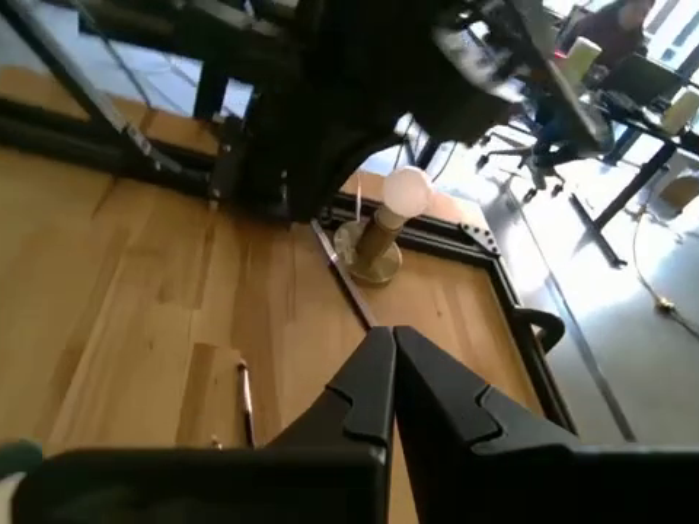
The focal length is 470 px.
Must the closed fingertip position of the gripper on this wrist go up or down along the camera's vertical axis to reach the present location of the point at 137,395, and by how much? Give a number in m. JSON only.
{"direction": "down", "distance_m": 0.092}

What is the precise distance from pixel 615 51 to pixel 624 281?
4.460ft

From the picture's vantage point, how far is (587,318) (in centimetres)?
237.5

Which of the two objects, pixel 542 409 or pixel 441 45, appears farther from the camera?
pixel 542 409

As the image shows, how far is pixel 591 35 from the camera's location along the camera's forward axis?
9.234ft

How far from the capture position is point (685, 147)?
242.6cm

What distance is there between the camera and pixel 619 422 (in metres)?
1.90

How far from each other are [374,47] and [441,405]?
0.647 ft

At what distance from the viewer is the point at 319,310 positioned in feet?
1.77

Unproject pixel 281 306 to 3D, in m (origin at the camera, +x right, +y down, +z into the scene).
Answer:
(-0.074, 0.049, 0.521)

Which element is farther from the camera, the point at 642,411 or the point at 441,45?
the point at 642,411

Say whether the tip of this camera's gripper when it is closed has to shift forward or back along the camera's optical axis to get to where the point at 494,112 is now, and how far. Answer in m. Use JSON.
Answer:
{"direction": "forward", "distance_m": 0.105}

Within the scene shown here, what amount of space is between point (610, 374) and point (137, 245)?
2.20 m

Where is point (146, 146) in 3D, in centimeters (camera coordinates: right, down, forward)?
(-24.0, -13.7, 56.0)

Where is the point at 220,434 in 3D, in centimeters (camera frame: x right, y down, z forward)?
(-10.7, 14.4, 39.5)

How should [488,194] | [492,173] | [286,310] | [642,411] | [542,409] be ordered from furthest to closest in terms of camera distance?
1. [492,173]
2. [488,194]
3. [642,411]
4. [542,409]
5. [286,310]

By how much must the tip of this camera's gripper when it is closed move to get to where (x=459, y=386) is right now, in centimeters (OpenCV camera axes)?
(0.5, 0.1, -3.5)

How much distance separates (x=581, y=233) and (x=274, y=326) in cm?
301.5

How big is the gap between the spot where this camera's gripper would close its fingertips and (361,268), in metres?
0.48

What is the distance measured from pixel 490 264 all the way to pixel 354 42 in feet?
1.81

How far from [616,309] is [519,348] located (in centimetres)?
228.2

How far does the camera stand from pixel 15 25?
0.45 meters

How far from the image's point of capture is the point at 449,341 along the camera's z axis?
1.909 feet

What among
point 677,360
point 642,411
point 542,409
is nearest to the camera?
point 542,409

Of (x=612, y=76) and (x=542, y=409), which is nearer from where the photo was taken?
(x=542, y=409)

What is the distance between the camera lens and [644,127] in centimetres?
233.8

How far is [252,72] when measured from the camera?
22.4 cm
